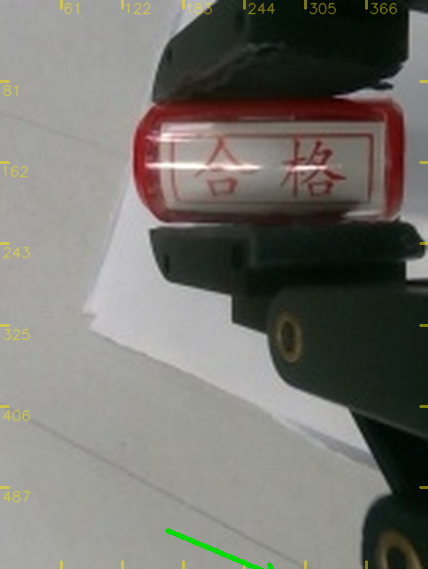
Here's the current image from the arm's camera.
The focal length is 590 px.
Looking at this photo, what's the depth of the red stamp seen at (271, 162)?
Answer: 9.9 centimetres
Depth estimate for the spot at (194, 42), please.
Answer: 9.3 centimetres
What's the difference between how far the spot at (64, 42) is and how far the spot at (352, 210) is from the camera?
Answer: 8.8 centimetres
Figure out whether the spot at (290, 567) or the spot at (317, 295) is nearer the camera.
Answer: the spot at (317, 295)
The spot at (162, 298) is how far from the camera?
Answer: 17.7 centimetres
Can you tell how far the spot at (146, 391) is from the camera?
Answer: 18.4 centimetres
